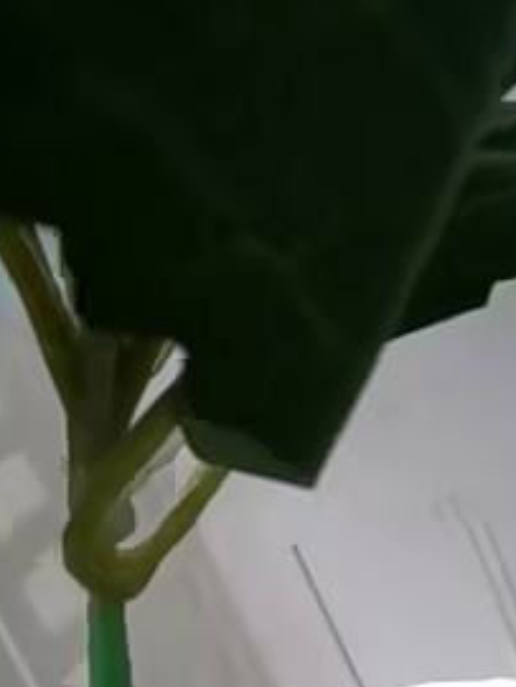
Looking through the camera, the spot at pixel (463, 609) is about 0.267 m away.
Looking through the camera, the spot at pixel (324, 604) is about 0.278 m away.
Looking through the camera, the spot at pixel (489, 367) is about 0.253 m away.
Looking through the camera, the spot at pixel (456, 469) is about 0.260 m away.
Looking through the camera, the spot at pixel (207, 627) is about 0.271 m away.
Looking through the camera, the spot at pixel (250, 655) is about 0.280 m away.
The camera is separated from the spot at pixel (443, 670) by 0.272 m.
